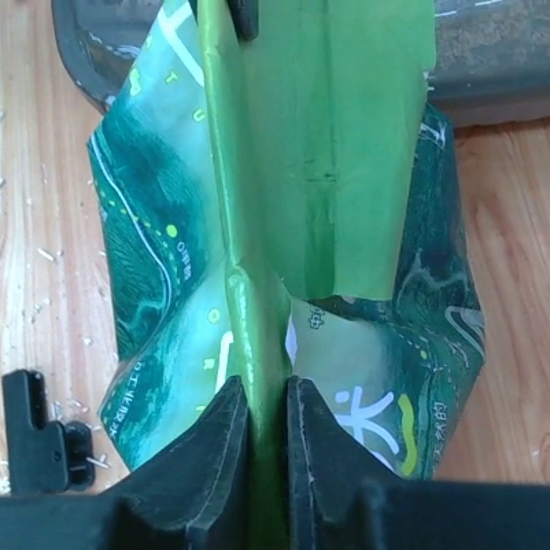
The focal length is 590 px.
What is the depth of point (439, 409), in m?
0.179
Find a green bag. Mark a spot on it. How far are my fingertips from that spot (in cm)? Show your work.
Where the fingertips would meet: pixel (243, 397), depth ~ 14.9 cm
Green bag: pixel (270, 151), depth ~ 16.4 cm
Forward = object depth - fingertip depth = 16.4 - 14.9 = 1.5 cm
Right of the fingertips ~ 0.7 cm
Down from the fingertips ~ -6.7 cm
Distance = sqrt(forward**2 + right**2 + down**2) = sqrt(1.5**2 + 0.7**2 + (-6.7)**2) = 6.9 cm
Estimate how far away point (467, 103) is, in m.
0.264
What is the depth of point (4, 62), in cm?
36.9
